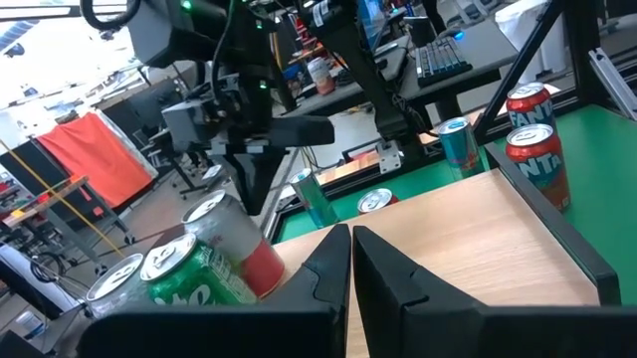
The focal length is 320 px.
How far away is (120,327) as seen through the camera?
3.5 centimetres

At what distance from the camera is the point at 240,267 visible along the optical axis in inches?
13.51

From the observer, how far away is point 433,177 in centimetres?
68.2

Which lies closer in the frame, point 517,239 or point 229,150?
point 517,239

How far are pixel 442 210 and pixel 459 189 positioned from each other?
38 millimetres

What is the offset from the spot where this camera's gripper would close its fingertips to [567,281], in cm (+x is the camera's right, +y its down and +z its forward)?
(16.3, 5.1, 11.5)

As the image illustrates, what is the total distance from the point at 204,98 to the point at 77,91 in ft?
18.855

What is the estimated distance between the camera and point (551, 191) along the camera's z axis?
0.442 meters

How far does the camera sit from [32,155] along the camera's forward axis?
3793 mm

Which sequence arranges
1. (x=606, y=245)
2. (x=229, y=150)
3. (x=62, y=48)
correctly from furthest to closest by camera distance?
(x=62, y=48) → (x=606, y=245) → (x=229, y=150)

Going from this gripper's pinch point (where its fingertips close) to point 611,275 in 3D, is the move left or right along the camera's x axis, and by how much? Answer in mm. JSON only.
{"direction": "right", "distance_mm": 158}

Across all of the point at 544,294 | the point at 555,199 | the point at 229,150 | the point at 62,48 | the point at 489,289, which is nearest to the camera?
the point at 544,294

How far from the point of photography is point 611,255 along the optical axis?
0.380 meters

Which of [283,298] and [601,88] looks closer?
[283,298]

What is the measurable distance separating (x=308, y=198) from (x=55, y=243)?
419.4 centimetres

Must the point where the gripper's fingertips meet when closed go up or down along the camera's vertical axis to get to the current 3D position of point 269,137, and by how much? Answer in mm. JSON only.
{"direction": "up", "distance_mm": 63}

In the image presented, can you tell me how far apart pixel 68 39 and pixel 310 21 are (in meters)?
5.598

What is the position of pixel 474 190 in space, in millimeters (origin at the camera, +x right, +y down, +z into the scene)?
(169, 9, 356)

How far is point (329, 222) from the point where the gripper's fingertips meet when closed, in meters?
0.594

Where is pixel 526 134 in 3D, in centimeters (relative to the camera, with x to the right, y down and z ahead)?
(28.4, -6.6, 44.3)

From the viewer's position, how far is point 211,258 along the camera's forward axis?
275 mm

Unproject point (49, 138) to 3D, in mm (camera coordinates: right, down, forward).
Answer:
(-3715, -594, 4348)

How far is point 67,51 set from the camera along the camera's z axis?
452.6 cm

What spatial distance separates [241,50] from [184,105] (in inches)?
3.08

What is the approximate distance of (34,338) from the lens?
270.5 cm

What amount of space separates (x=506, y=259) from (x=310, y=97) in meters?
1.107

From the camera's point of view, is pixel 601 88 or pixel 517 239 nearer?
pixel 517 239
